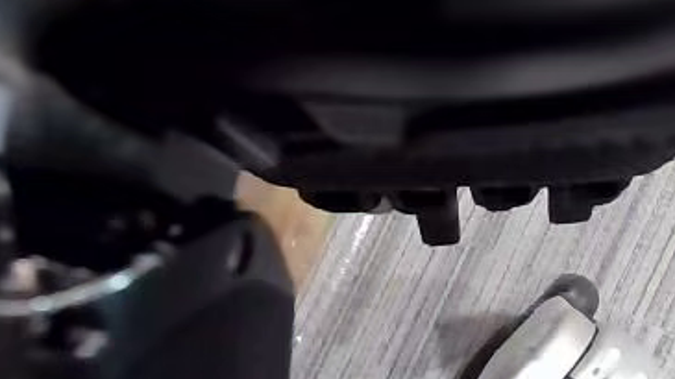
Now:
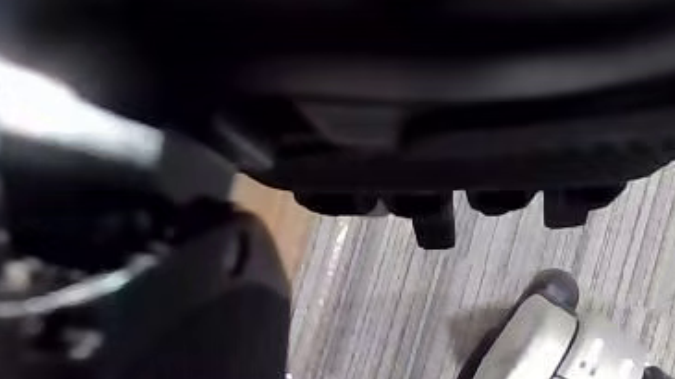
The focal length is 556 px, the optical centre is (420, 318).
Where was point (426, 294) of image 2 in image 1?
[447, 280]
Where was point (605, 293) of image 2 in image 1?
[625, 307]
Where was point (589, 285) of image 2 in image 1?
[609, 297]
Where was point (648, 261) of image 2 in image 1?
[673, 283]
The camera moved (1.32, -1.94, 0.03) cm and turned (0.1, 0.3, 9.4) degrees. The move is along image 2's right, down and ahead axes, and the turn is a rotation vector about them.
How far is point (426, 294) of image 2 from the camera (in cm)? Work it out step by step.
Match in image 1: (447, 280)
Lens distortion: small
Corrected for the turn = (447, 280) rotated by (-0.1, -0.3, -9.4) degrees = (438, 277)
Parallax in y = 277 - 294 = -17 px
Pixels from centre = 277 - 318 = -41 px
Depth = (focal length * move down - pixels from centre * move ahead) / parallax = (556 * (-1.94) - (-41) * 0.03) / (-17) = (-1078.64 - (-1.23)) / (-17) = -1077.41 / (-17) = 63.4 cm
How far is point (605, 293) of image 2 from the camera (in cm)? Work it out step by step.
Match in image 1: (625, 307)
Lens distortion: small
Corrected for the turn = (625, 307) rotated by (-0.1, -0.3, -9.4) degrees = (617, 275)
Parallax in y = 275 - 293 = -18 px
Pixels from centre = 275 - 318 = -43 px
Depth = (focal length * move down - pixels from centre * move ahead) / parallax = (556 * (-1.94) - (-43) * 0.03) / (-18) = (-1078.64 - (-1.29)) / (-18) = -1077.35 / (-18) = 59.9 cm
